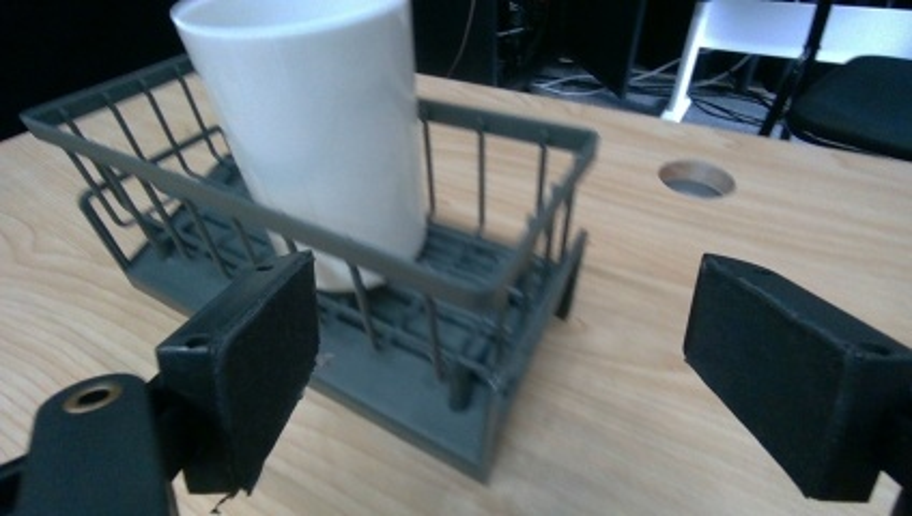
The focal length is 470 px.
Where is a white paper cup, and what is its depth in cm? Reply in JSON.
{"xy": [302, 61], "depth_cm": 12.5}
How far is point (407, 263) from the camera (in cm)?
11.9
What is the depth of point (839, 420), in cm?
6.1
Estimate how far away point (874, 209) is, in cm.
29.3
